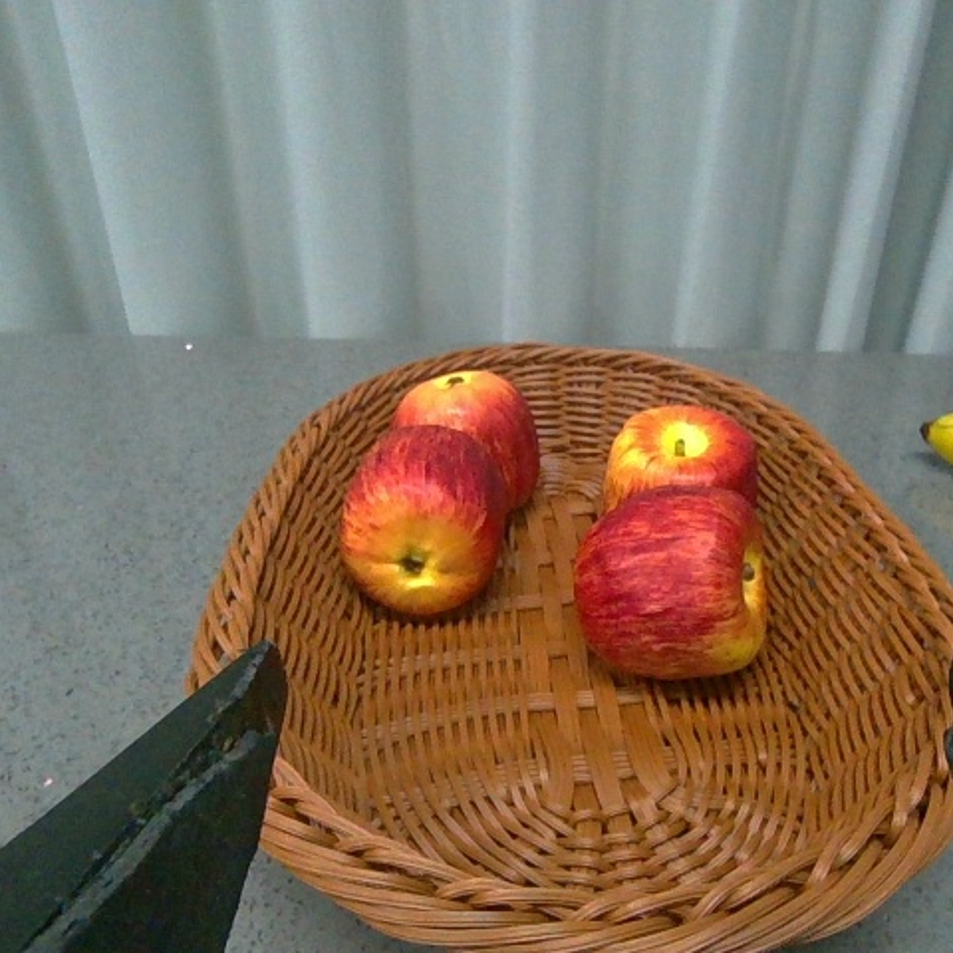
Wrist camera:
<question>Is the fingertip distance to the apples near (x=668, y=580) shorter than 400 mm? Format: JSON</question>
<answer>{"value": true}</answer>
